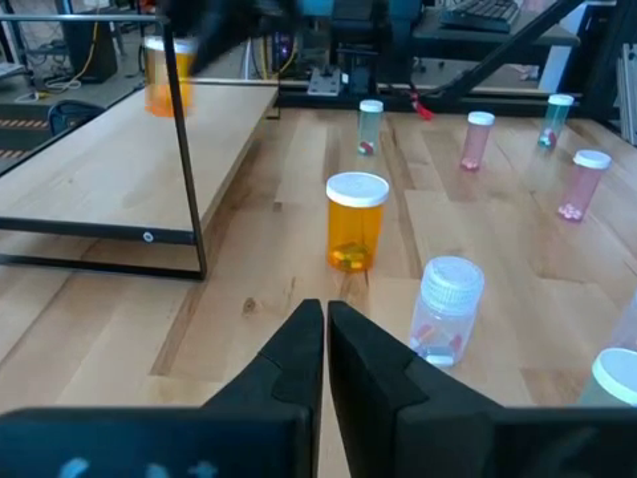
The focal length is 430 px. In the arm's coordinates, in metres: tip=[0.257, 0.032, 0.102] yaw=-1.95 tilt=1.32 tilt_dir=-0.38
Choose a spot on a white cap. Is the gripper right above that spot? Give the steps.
White cap: at (629, 373)
Going straight down, the gripper lands: below the image
Offset right in the image ≈ 0.134 m
Offset up in the image ≈ 0.037 m
Image right, in the arm's axes = (cos(yaw), sin(yaw)) = (cos(-1.95), sin(-1.95)) = (-0.370, -0.929)
Image up, in the arm's axes = (-sin(yaw), cos(yaw)) = (0.929, -0.370)
Move = offset right · image right + offset up · image up = 0.134 · (-0.370, -0.929) + 0.037 · (0.929, -0.370) = (-0.015, -0.138) m
New position = tip + move = (0.257, 0.032) + (-0.015, -0.138) = (0.242, -0.106) m
Length of the move = √((-0.015)² + (-0.138)²) = 0.139 m
Lined up (within 0.02 m)? 0.139 ≥ 0.02, so no
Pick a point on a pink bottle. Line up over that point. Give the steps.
Pink bottle: at (593, 161)
Going straight down, the gripper lands: below the image
Offset right in the image ≈ 0.248 m
Offset up in the image ≈ 0.257 m
Image right, in the arm's axes = (cos(yaw), sin(yaw)) = (cos(-1.95), sin(-1.95)) = (-0.370, -0.929)
Image up, in the arm's axes = (-sin(yaw), cos(yaw)) = (0.929, -0.370)
Move = offset right · image right + offset up · image up = 0.248 · (-0.370, -0.929) + 0.257 · (0.929, -0.370) = (0.147, -0.325) m
New position = tip + move = (0.257, 0.032) + (0.147, -0.325) = (0.404, -0.293) m
Length of the move = √(0.147² + (-0.325)²) = 0.357 m
Lined up before the move (within 0.02 m)? 0.357 ≥ 0.02, so no
